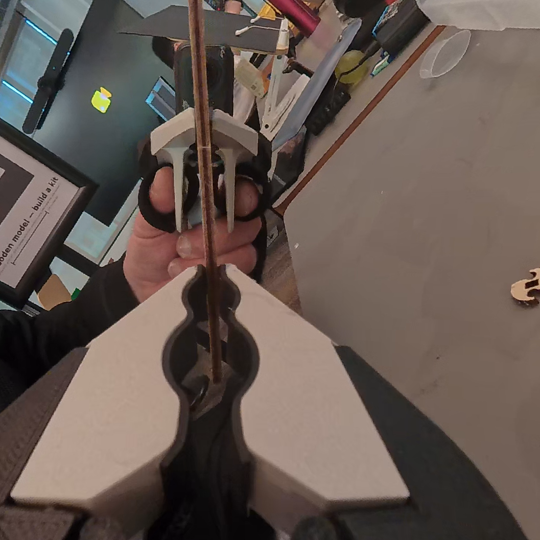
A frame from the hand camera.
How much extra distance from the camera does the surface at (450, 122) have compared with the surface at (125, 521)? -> about 317 millimetres
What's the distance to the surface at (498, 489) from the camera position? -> about 170 millimetres
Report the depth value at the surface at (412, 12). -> about 555 millimetres
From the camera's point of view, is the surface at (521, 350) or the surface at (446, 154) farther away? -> the surface at (446, 154)
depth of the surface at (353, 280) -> about 346 millimetres
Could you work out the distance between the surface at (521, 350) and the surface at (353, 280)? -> about 155 millimetres
